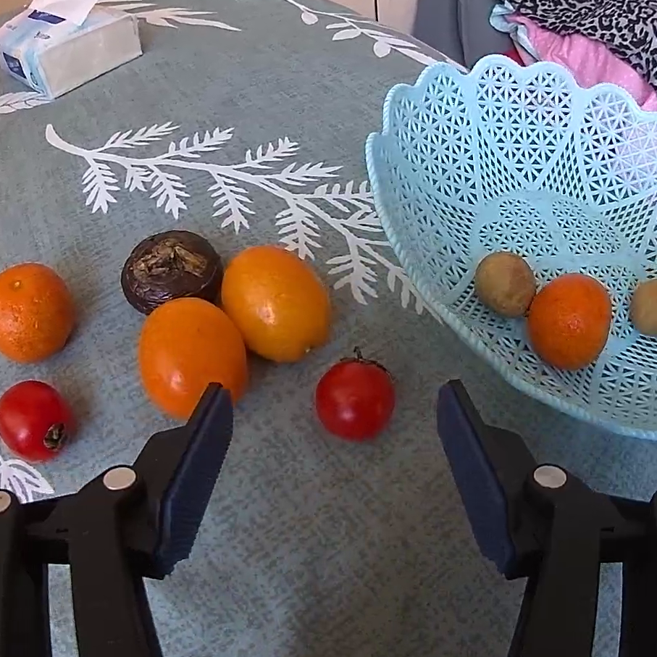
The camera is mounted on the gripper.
Poking the dark brown fruit at (176, 264) so it drifts toward the red tomato at (35, 420): left or right side, as the camera sees it?
[A] right [B] left
[A] right
Leave the rightmost of the two items and take the other. Which one gets taken, the orange at (276, 299) or the red tomato at (35, 420)?
[A] the red tomato [B] the orange
[A] the red tomato
If I tell a helper to swap the dark brown fruit at (176, 264) with the orange at (276, 299), in which direction would they carry the orange at (276, 299) across the image, right or left?
[A] right [B] left
[B] left
With scissors working down from the picture's top, which of the red tomato at (35, 420) or the dark brown fruit at (176, 264) do they reach first?
[A] the dark brown fruit [B] the red tomato
[A] the dark brown fruit
